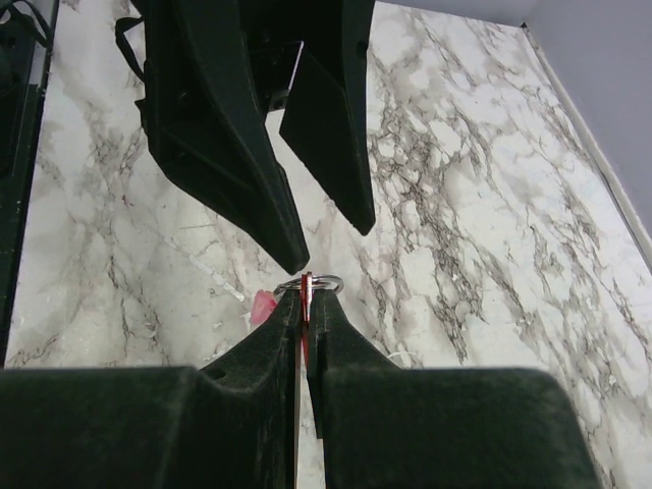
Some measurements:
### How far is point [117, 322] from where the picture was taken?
Roughly 31.8 centimeters from the viewpoint.

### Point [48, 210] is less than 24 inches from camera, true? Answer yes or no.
Yes.

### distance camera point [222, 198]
The depth is 17.7 centimeters.

